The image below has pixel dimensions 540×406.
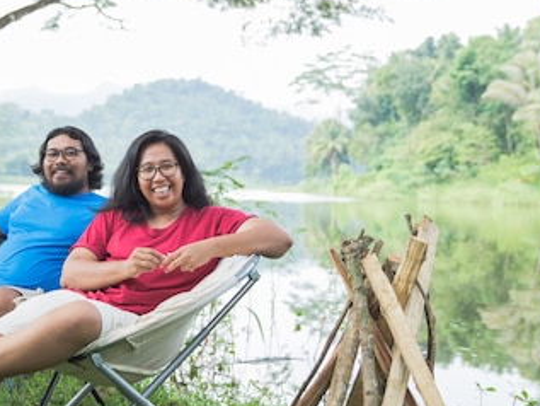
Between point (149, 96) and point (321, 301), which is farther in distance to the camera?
point (149, 96)

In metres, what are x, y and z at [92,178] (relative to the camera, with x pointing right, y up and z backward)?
(-0.61, 0.08, -3.06)

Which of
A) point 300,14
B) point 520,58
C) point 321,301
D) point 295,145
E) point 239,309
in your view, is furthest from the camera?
point 295,145

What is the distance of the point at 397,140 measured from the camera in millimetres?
31822

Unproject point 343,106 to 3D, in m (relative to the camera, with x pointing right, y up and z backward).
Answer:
(2.89, 3.85, -36.37)

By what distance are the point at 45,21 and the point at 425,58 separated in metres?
27.0

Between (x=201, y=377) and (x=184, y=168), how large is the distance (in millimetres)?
1911

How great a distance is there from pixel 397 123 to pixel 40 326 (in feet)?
102

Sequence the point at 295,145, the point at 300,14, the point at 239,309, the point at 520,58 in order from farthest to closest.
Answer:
the point at 295,145
the point at 520,58
the point at 300,14
the point at 239,309

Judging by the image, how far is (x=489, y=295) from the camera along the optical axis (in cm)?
775

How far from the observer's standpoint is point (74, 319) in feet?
6.60

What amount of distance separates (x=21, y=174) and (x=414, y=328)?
88.1 feet

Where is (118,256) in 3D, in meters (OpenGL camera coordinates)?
(-0.41, -0.15, -2.40)

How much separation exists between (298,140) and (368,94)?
3.52 m

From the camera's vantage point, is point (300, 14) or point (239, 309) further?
point (300, 14)

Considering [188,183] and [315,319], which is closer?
[188,183]

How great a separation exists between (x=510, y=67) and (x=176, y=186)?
26.6 metres

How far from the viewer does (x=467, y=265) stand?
9.87 meters

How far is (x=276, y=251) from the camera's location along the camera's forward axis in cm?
236

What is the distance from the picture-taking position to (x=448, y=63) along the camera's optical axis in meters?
31.9

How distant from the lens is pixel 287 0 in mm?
8052

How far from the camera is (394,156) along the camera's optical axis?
102ft

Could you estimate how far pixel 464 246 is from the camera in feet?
40.4
